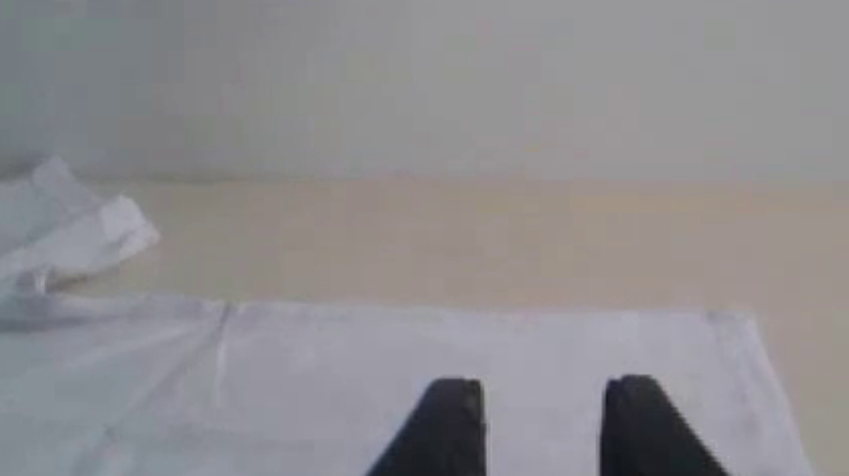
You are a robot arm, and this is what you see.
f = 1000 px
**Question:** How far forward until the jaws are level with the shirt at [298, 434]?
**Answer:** 0.286 meters

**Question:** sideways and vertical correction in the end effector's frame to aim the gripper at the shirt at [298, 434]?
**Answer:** left by 0.107 meters; down by 0.196 meters

